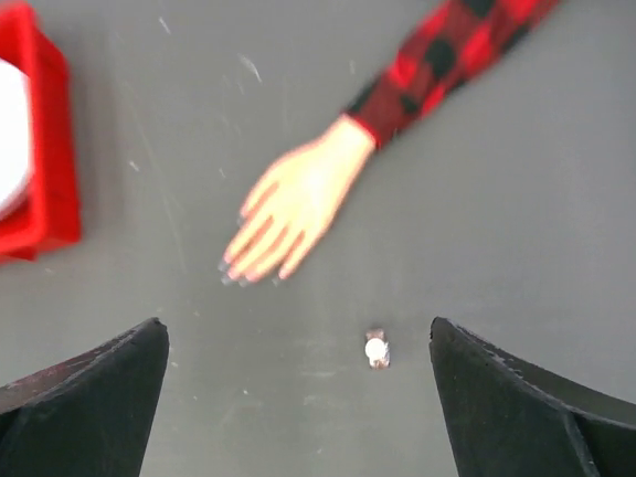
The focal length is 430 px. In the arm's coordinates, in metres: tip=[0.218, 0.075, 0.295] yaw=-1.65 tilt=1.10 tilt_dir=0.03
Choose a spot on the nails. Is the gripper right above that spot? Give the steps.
Nails: at (244, 282)
Where the gripper would land: (363, 349)
Error right in the picture ≈ -0.124 m
Error up in the picture ≈ 0.070 m
Picture right, in the arm's axes = (cos(yaw), sin(yaw)) = (cos(-1.65), sin(-1.65)) = (-0.079, -0.997)
Picture up, in the arm's axes = (-sin(yaw), cos(yaw)) = (0.997, -0.079)
Move = error right × picture right + error up × picture up = -0.124 × (-0.079, -0.997) + 0.070 × (0.997, -0.079) = (0.080, 0.118) m
Goal = tip + move = (0.218, 0.075) + (0.080, 0.118) = (0.298, 0.193) m
Length of the move = √(0.080² + 0.118²) = 0.143 m
Lined up (within 0.02 m)? 0.143 ≥ 0.02, so no
